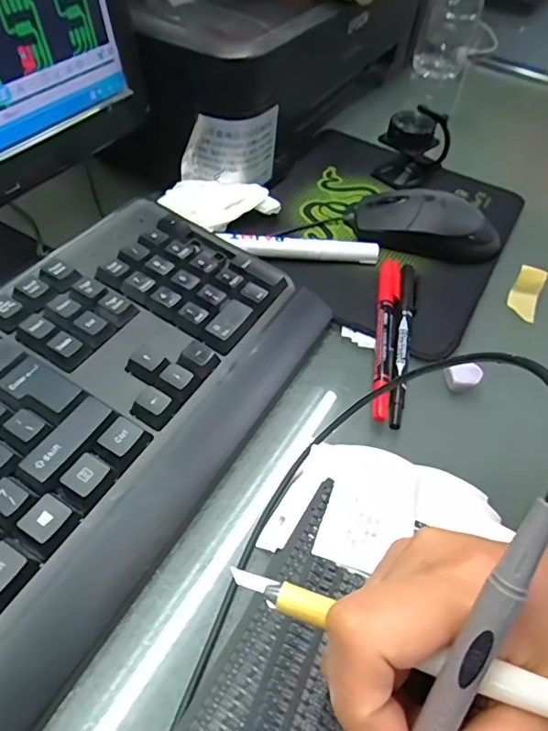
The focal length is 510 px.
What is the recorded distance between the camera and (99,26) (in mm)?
318

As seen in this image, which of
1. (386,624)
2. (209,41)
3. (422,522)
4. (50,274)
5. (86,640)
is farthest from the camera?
(209,41)

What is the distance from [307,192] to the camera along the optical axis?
451mm

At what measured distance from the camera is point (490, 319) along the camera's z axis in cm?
37.6

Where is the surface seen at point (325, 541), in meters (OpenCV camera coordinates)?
(0.023, 0.079, 0.231)

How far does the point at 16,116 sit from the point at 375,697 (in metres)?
0.327

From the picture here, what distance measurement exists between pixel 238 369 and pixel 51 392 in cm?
10.0

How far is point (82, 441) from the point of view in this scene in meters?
0.242

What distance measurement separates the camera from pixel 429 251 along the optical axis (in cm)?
40.3

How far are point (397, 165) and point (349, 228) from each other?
122 millimetres

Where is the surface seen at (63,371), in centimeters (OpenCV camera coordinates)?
(-10.9, 0.3, 26.7)

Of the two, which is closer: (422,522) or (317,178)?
(422,522)

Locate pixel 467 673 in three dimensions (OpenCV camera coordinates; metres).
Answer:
(0.051, 0.081, 0.134)

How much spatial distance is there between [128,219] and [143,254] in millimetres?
44

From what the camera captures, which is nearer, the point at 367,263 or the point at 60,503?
the point at 60,503

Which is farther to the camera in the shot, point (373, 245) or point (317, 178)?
point (317, 178)

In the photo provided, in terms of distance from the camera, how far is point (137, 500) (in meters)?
0.241

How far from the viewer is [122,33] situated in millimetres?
331

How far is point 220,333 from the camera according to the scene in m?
0.294

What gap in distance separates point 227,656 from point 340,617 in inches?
3.29

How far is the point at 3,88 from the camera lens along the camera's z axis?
0.923 ft

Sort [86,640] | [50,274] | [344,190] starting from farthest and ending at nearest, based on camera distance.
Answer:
[344,190]
[50,274]
[86,640]

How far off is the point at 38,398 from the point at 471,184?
1.401 ft
